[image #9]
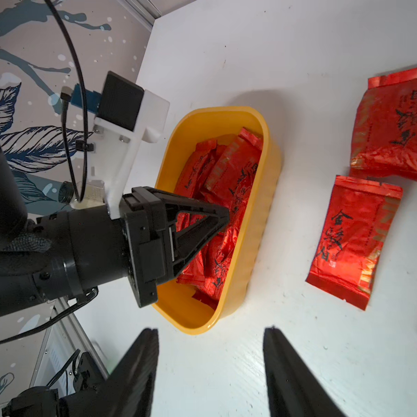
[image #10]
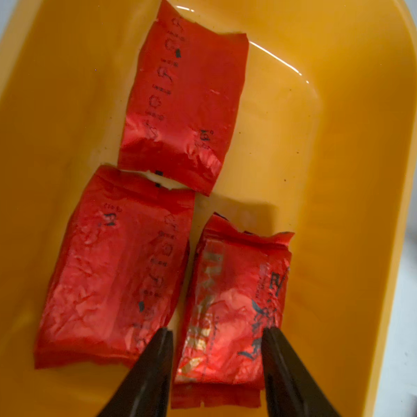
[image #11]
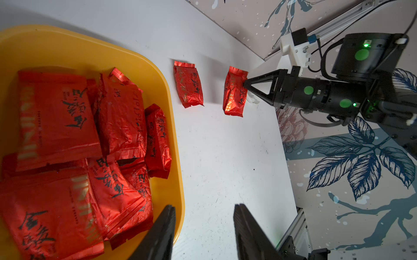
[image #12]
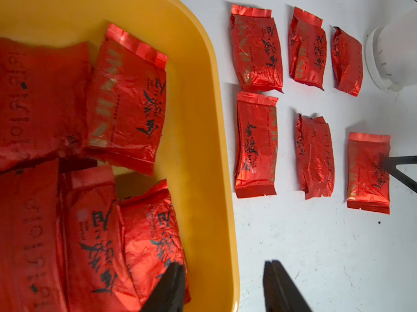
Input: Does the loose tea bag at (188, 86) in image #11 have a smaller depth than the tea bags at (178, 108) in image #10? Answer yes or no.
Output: no
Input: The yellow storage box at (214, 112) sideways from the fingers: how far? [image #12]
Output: 9 mm left
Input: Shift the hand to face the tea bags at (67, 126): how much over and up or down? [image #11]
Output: 134 mm left, then 25 mm up
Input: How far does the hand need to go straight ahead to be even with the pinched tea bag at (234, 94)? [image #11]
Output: approx. 264 mm
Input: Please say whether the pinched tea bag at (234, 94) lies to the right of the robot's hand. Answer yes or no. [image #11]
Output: yes
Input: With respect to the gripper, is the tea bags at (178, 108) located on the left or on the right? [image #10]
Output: left
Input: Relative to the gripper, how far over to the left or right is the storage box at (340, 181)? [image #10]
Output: 76 mm right
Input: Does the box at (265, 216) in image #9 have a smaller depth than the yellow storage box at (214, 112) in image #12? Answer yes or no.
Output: no
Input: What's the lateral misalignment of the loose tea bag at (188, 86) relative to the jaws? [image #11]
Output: 37 mm left
